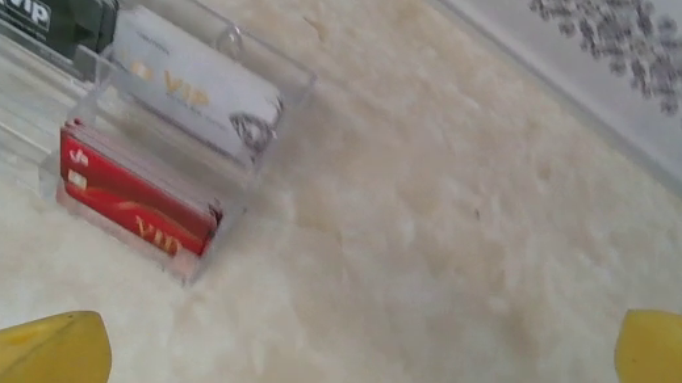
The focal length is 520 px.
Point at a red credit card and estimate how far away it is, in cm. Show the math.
Position in the image: (117, 192)
Edge pixels: (61, 154), (208, 242)
Apparent size = √((208 - 61)² + (242 - 154)²) = 171 px
True size ≈ 8.9 cm
Depth = focal length · true size / apparent size = 520 · 8.9 / 171 = 27.1 cm
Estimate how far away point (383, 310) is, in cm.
32.6
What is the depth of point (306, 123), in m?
0.377
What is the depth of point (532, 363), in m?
0.343
